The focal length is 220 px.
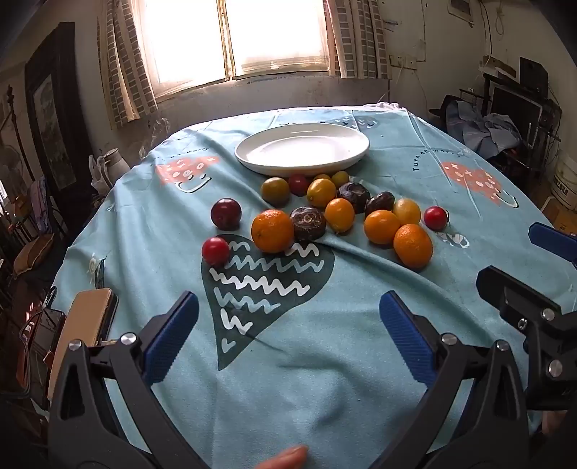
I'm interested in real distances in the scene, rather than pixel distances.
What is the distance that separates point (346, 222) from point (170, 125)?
1.27 metres

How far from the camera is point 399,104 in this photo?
108.3cm

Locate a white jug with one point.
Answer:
(115, 164)

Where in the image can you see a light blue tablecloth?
[289,379]

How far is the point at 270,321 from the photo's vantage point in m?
0.17

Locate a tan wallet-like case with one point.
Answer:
(87, 318)

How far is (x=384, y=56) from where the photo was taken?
800 mm

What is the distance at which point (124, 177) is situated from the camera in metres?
0.42

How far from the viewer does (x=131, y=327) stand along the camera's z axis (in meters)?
0.17

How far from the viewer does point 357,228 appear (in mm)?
253

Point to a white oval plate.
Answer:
(346,159)

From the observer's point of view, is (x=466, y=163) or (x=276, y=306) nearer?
(x=276, y=306)

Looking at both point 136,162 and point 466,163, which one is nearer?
point 466,163

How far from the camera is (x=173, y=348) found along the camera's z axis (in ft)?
0.25

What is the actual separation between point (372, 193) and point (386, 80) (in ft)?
3.88

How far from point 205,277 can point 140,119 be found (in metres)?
1.38

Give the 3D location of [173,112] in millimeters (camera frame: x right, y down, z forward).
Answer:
(-683, -694, 1055)

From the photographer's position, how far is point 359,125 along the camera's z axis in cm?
49.0

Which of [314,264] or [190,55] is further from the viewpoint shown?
[190,55]

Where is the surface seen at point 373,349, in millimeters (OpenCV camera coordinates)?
(64, 90, 140)

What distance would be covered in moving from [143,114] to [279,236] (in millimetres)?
1264
